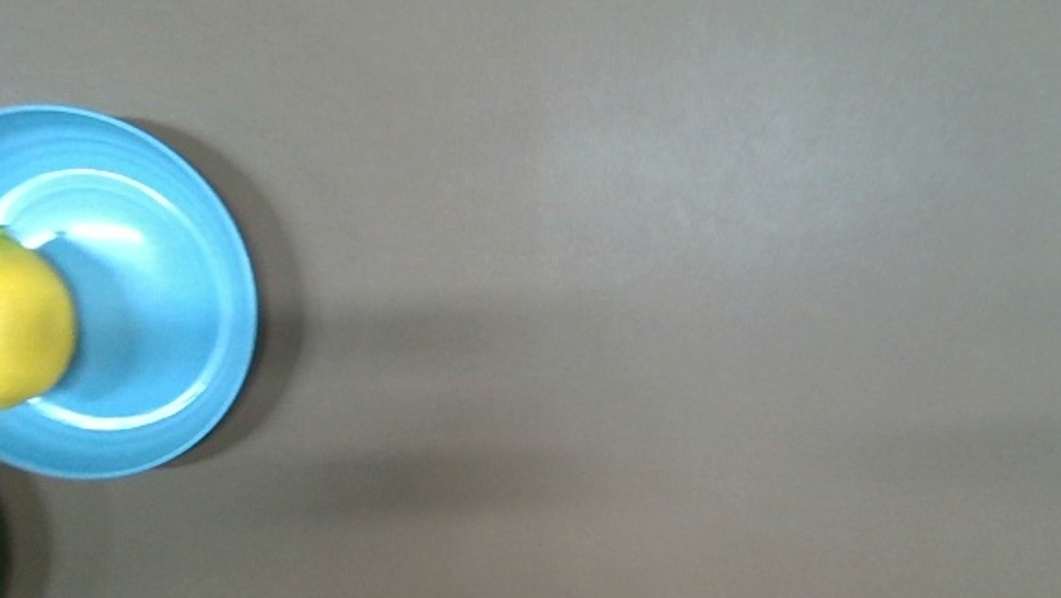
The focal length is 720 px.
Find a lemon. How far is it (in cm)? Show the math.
Location: (21, 344)
Opposite edges: (30, 249), (30, 398)
Apparent size = 398 - 249 = 149 px
Real size ≈ 7.9 cm
Depth = focal length × real size / apparent size = 720 × 7.9 / 149 = 38.2 cm
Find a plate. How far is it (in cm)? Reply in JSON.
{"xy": [171, 311], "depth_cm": 40.1}
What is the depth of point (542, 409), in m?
0.420
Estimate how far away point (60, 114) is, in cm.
36.4
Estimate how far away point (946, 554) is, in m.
0.441
